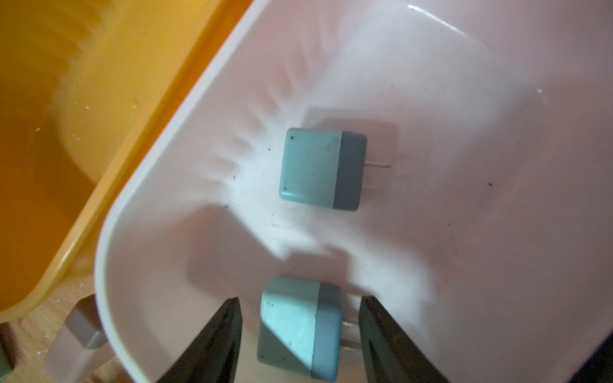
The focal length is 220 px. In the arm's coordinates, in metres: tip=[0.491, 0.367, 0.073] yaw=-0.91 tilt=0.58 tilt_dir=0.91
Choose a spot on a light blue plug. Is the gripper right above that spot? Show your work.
Light blue plug: pixel (291, 324)
Spot straight below the gripper: (308, 287)
Offset right in the picture ≈ -0.009 m
Offset up in the picture ≈ -0.017 m
Picture right, in the arm's axes = (cos(yaw), sin(yaw)) = (cos(-0.91), sin(-0.91)) = (0.614, -0.790)
Picture up, in the arm's axes = (-sin(yaw), cos(yaw)) = (0.790, 0.614)
Move = offset right × picture right + offset up × picture up = -0.009 × (0.614, -0.790) + (-0.017) × (0.790, 0.614) = (-0.019, -0.003) m
Goal = tip + move = (0.491, 0.367) + (-0.019, -0.003) = (0.472, 0.364) m
Length of the move = √((-0.019)² + (-0.003)²) = 0.019 m
Lined up (within 0.02 m)? 0.019 < 0.02, so yes
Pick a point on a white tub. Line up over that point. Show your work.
White tub: pixel (465, 99)
Spot straight below the gripper: (308, 287)
Offset right in the picture ≈ 0.093 m
Offset up in the picture ≈ 0.104 m
Picture right, in the arm's axes = (cos(yaw), sin(yaw)) = (cos(-0.91), sin(-0.91)) = (0.614, -0.790)
Picture up, in the arm's axes = (-sin(yaw), cos(yaw)) = (0.790, 0.614)
Move = offset right × picture right + offset up × picture up = 0.093 × (0.614, -0.790) + 0.104 × (0.790, 0.614) = (0.139, -0.010) m
Goal = tip + move = (0.491, 0.367) + (0.139, -0.010) = (0.630, 0.357) m
Length of the move = √(0.139² + (-0.010)²) = 0.139 m
Lined up before moving (within 0.02 m)? 0.139 ≥ 0.02, so no
